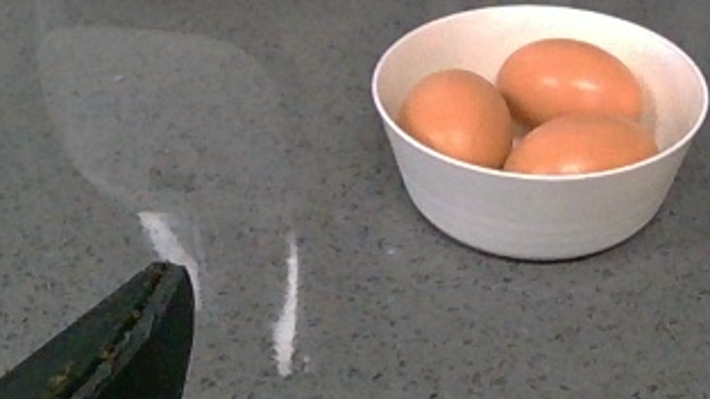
Query: Which side should I shove the white bowl at (500, 211) from, right or left, so it slides out of the frame across the closer side edge?
Result: Left
Query: Would shoving the white bowl at (500, 211) leftward bring it closer to the middle of the picture?
Result: Yes
